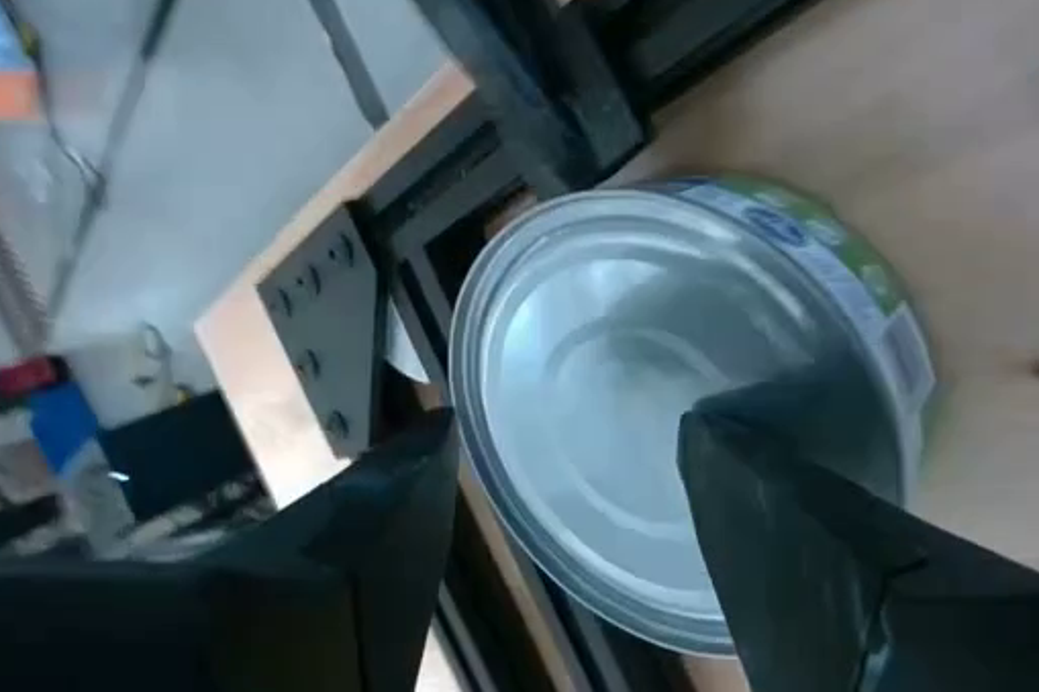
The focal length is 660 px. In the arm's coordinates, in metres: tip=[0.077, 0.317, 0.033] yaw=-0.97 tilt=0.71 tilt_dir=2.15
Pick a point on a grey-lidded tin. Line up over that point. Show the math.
Grey-lidded tin: at (668, 346)
Spot straight below the gripper: (617, 417)
Offset right in the image ≈ 0.009 m
Offset up in the image ≈ 0.016 m
Image right, in the arm's axes = (cos(yaw), sin(yaw)) = (cos(-0.97), sin(-0.97)) = (0.565, -0.825)
Image up, in the arm's axes = (-sin(yaw), cos(yaw)) = (0.825, 0.565)
Move = offset right * image right + offset up * image up = 0.009 * (0.565, -0.825) + 0.016 * (0.825, 0.565) = (0.018, 0.002) m
New position = tip + move = (0.077, 0.317) + (0.018, 0.002) = (0.095, 0.319) m
Distance to move = sqrt(0.018^2 + 0.002^2) = 0.018 m
Lined up already (within 0.02 m)? 0.018 < 0.02, so yes
